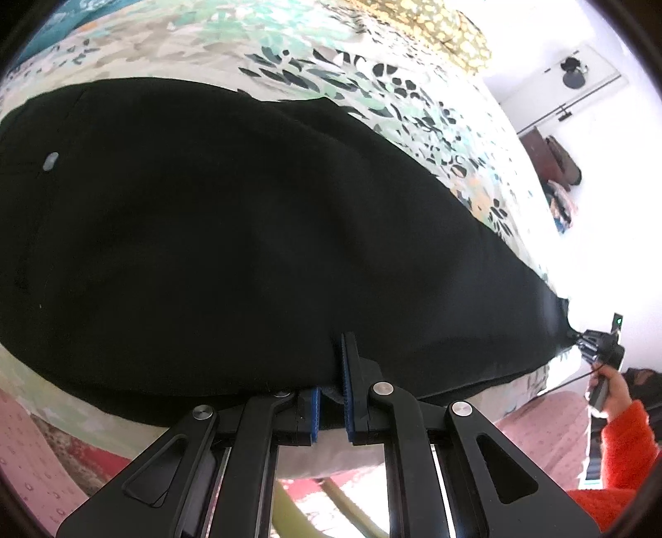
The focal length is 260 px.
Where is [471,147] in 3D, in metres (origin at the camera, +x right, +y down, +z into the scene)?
(0.295, -0.260, 0.417)

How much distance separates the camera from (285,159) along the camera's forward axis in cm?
13.9

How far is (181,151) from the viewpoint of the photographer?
110mm

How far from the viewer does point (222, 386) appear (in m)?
0.095

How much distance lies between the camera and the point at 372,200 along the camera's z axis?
164 millimetres

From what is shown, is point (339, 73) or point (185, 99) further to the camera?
point (339, 73)

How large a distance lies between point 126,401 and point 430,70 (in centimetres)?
85.0

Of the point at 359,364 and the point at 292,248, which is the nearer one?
the point at 359,364

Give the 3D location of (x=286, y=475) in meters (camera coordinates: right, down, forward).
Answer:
(-0.027, 0.134, 0.128)

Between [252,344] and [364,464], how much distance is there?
0.443ft

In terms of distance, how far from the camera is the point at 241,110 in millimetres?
135

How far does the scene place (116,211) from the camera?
0.294 feet

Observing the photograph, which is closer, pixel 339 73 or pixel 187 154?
pixel 187 154

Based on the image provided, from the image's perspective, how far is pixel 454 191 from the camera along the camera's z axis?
1.008ft

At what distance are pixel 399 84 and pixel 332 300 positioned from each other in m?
0.458

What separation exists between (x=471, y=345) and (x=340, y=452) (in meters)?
0.139

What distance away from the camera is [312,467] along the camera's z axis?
0.436 ft
